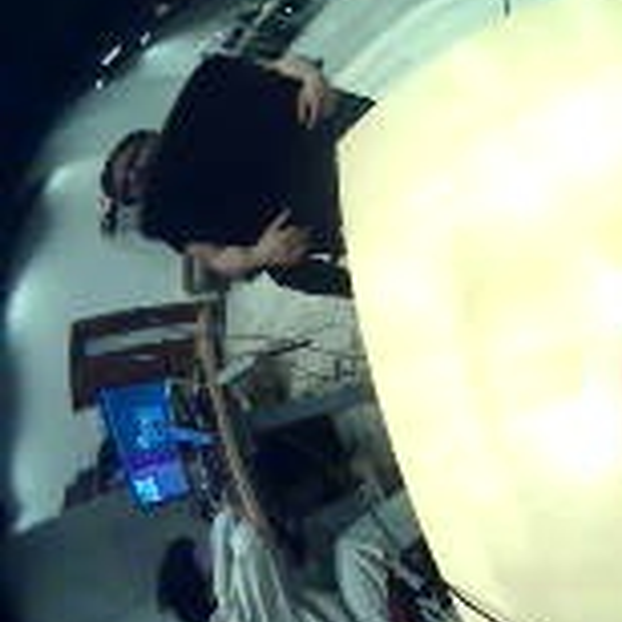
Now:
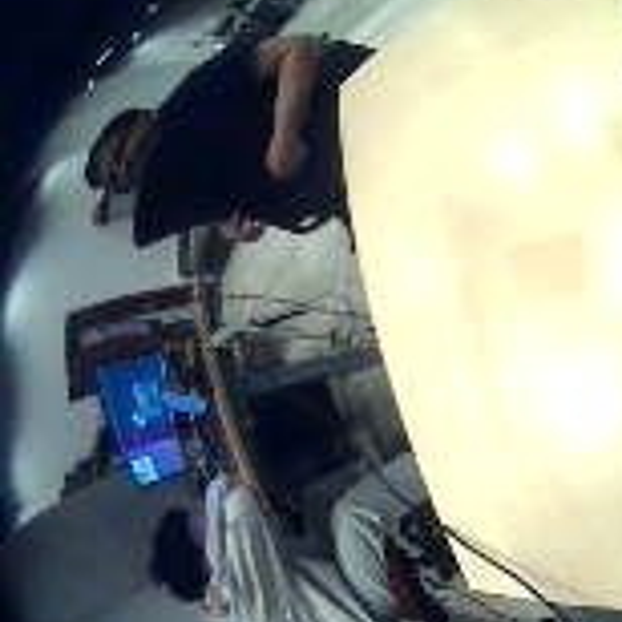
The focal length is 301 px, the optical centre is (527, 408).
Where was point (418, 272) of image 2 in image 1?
[417, 362]
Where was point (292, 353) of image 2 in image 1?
[295, 390]
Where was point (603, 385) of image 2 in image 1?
[588, 483]
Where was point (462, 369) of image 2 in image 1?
[460, 455]
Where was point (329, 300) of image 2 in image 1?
[330, 334]
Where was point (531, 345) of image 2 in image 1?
[522, 443]
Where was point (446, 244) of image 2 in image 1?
[442, 339]
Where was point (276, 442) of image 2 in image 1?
[278, 470]
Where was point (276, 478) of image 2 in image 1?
[278, 509]
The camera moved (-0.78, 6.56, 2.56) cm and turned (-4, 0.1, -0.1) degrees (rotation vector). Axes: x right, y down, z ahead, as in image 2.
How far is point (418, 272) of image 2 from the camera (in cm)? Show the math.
Match in image 1: (417, 362)
Lens distortion: too large to triangulate
Depth ≈ 27.8 cm
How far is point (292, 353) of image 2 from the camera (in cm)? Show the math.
Match in image 1: (295, 390)
Lens distortion: too large to triangulate
Depth ≈ 178.6 cm
